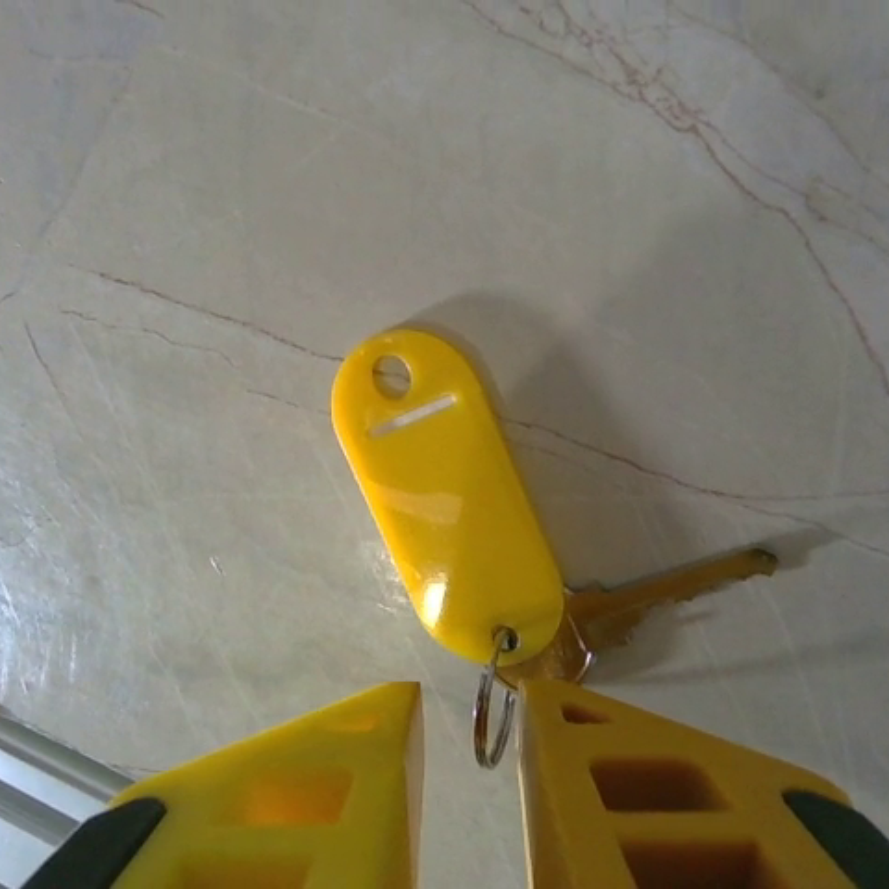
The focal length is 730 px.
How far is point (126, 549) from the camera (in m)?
0.123
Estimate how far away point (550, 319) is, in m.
0.091
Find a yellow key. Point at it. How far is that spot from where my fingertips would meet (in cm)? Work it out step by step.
Where the fingertips would meet: at (467, 721), depth ≈ 9.3 cm
Yellow key: at (421, 439), depth ≈ 9.8 cm
Forward = object depth − fingertip depth = 9.8 − 9.3 = 0.5 cm
Right of the fingertips ≈ -0.6 cm
Down from the fingertips ≈ -3.6 cm
Straight-line distance = √(forward² + right² + down²) = √(0.5² + (-0.6)² + (-3.6)²) = 3.7 cm
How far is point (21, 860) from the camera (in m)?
0.156
